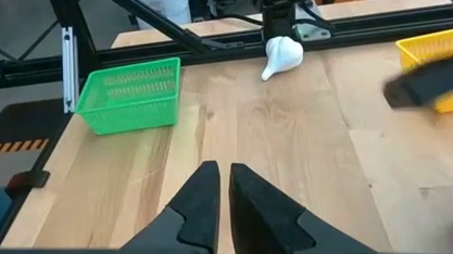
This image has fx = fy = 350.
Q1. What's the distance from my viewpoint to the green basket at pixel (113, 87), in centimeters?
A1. about 59.8 centimeters

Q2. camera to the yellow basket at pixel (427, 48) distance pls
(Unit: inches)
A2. about 19.2 inches

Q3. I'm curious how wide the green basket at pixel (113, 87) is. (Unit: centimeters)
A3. about 16.0 centimeters

